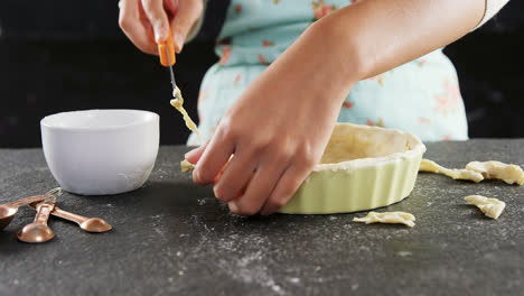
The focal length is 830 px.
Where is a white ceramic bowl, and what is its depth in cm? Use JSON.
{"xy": [101, 149], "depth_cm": 87.9}
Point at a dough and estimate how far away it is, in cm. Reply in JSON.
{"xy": [450, 170], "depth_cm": 96.4}
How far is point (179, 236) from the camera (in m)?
0.791
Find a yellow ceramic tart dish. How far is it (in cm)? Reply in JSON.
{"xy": [359, 172], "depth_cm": 82.3}
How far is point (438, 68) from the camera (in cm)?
120.3
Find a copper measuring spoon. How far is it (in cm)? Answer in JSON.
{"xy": [81, 220], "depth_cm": 82.1}
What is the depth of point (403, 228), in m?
0.802
